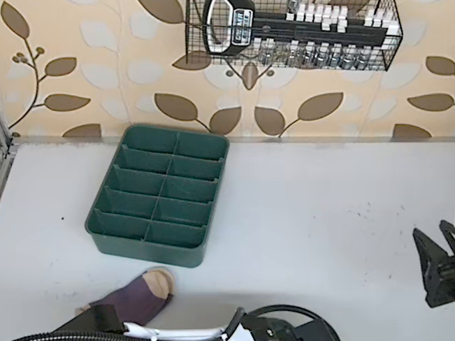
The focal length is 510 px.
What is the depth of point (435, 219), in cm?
108.4
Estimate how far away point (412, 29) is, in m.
1.024
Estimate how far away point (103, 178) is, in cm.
106.0
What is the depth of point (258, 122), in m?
1.235
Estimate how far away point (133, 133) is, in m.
1.153
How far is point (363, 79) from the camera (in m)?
1.136
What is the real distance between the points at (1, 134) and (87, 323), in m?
0.880
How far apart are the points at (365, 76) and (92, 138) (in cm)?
64.5
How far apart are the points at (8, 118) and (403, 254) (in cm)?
94.8
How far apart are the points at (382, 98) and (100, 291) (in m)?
0.749
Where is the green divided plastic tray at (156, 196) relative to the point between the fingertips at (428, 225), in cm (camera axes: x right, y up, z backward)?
-41.1, 3.7, -33.0
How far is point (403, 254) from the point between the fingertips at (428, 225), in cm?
34.9
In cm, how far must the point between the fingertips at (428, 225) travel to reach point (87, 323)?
47.4
